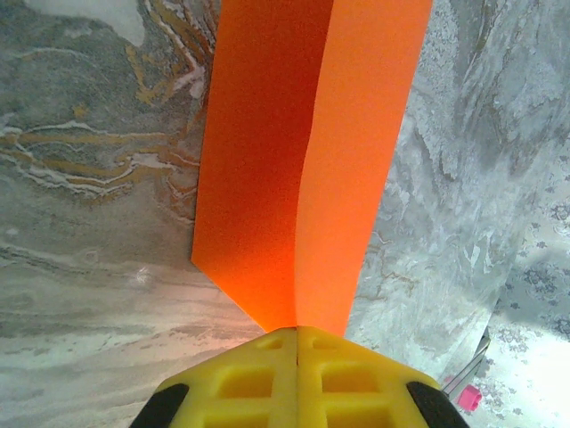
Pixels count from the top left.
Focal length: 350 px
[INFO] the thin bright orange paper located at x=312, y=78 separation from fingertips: 6.7 cm
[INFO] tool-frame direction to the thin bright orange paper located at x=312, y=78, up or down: up
